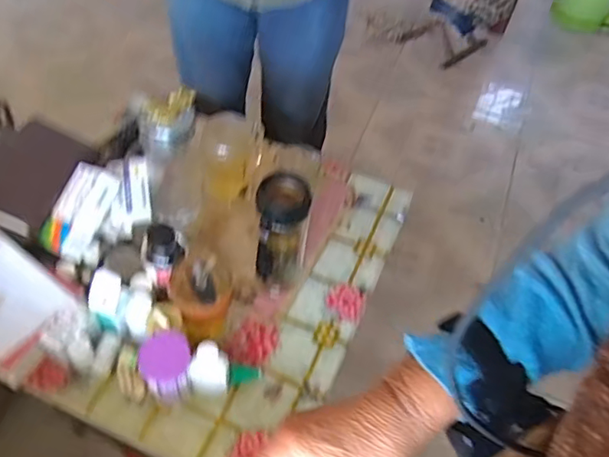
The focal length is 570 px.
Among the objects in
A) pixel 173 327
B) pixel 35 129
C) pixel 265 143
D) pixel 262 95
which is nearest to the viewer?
pixel 173 327

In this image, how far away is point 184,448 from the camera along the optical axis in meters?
0.732

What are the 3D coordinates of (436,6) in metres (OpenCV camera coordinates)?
(0.442, -0.746, 1.932)

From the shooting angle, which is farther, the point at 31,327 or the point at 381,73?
the point at 381,73

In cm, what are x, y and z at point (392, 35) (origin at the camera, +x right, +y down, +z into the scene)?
(32.6, -71.6, 212.7)

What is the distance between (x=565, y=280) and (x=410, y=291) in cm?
112.3

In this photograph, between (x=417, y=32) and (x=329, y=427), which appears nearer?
(x=329, y=427)

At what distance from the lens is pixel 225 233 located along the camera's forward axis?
3.028 feet

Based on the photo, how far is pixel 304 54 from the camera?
111.9cm

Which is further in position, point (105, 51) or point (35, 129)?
point (105, 51)

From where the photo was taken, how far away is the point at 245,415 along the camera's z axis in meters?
0.760

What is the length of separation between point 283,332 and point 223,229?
0.676ft

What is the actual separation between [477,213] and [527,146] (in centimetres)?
32.8

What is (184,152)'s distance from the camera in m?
0.895

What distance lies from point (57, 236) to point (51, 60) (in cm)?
145.6

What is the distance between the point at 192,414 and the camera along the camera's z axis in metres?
0.759

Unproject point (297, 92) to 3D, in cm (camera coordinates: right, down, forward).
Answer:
(-1.5, -28.7, 120.0)

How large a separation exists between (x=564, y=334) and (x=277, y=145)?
30.26 inches

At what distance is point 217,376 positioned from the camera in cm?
73.0

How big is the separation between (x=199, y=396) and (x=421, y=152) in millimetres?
1277

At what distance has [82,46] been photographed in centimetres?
207.2

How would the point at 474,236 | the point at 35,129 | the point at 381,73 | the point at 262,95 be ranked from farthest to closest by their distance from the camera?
the point at 381,73
the point at 474,236
the point at 262,95
the point at 35,129

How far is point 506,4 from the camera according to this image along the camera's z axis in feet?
6.516
